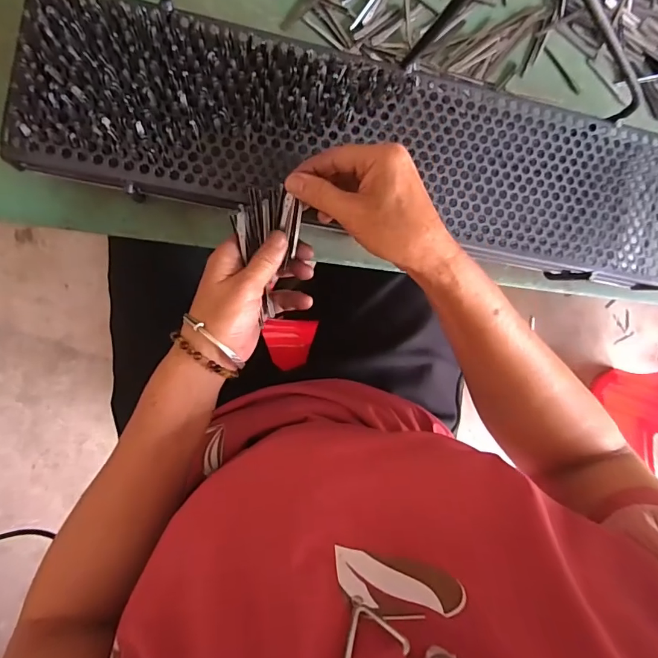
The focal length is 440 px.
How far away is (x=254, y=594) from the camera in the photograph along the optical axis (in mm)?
222

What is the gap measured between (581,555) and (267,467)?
17.8 centimetres

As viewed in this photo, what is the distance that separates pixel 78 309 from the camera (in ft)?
3.15

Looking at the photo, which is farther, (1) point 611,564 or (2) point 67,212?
(2) point 67,212

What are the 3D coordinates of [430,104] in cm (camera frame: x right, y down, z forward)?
(8.9, -19.9, 38.0)

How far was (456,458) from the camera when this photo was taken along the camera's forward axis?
0.28 meters

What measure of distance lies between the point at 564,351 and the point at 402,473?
1.13m

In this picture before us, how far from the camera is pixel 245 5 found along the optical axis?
399mm

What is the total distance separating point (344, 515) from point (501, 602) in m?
0.08

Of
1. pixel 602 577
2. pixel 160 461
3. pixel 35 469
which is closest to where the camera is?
pixel 602 577

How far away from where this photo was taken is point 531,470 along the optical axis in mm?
386

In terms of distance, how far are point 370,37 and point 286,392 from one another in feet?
1.18

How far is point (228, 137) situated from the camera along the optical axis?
341mm

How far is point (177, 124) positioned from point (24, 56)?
11.3 cm

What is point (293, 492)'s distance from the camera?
27.1 centimetres

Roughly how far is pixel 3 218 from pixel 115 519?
28.1 centimetres

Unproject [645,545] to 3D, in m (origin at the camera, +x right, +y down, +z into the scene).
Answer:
(0.165, 0.113, 0.253)

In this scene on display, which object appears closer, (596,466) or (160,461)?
(160,461)

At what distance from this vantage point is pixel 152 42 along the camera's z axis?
12.22 inches

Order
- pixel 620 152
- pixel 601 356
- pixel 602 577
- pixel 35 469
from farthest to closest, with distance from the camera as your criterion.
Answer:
pixel 601 356 → pixel 35 469 → pixel 620 152 → pixel 602 577

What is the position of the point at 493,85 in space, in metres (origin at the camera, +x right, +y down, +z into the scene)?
(0.172, -0.259, 0.459)

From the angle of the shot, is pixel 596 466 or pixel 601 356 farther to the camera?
pixel 601 356

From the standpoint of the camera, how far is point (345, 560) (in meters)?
0.25
